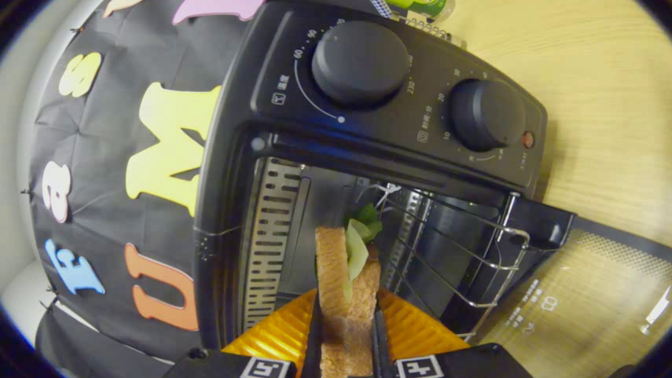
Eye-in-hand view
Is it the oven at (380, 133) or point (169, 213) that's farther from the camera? Point (169, 213).
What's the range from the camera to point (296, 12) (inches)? Around 2.9 inches.
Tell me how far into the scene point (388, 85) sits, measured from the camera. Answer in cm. Around 7.2 centimeters.
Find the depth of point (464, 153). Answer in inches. Around 3.8 inches.
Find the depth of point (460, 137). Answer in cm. Around 9.3 centimeters.
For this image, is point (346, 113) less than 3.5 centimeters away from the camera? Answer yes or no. No.
